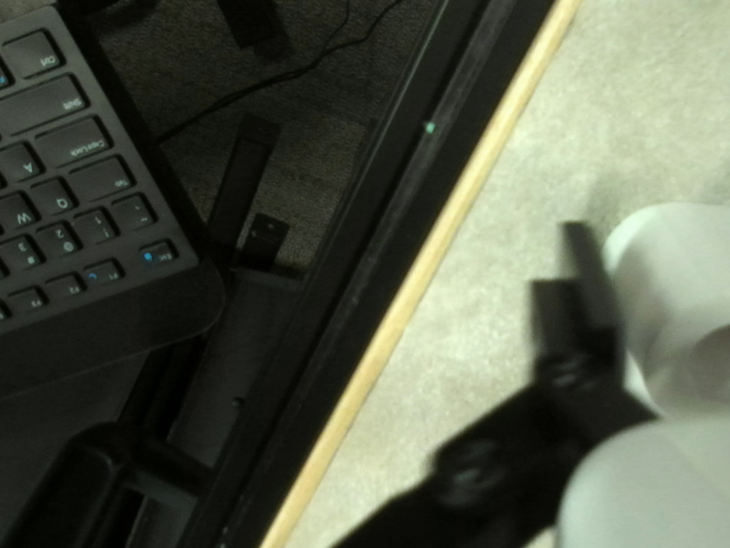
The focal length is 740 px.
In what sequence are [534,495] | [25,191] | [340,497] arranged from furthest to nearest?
[25,191]
[340,497]
[534,495]

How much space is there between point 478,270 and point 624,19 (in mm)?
67

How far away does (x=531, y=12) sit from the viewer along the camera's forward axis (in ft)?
0.487

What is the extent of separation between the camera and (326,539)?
227 mm

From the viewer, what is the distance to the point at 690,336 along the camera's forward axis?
139 millimetres

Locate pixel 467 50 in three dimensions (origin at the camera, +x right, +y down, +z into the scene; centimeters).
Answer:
(2.2, -4.9, 15.8)

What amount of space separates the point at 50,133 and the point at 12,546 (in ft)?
0.553

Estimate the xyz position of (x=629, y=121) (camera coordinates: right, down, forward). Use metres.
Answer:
(0.059, -0.034, 0.157)

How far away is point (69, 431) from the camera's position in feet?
2.688

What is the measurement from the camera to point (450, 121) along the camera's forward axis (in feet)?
0.536

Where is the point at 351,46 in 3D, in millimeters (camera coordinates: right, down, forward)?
(-17, -320, 1038)

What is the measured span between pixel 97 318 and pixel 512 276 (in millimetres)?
273

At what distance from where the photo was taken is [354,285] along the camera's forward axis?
18.6 centimetres

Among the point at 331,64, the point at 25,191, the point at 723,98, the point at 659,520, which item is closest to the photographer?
the point at 659,520

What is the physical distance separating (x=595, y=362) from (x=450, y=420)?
97mm

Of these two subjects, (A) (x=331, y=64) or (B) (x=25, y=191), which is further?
(A) (x=331, y=64)

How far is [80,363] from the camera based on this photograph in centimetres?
41.5

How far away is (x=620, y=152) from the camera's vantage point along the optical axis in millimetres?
161

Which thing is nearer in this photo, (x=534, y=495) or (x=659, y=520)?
(x=659, y=520)

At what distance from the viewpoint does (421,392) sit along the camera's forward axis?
198mm

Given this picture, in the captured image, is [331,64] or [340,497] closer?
[340,497]

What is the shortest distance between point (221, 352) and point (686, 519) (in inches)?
38.88

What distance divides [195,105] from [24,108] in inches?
31.19
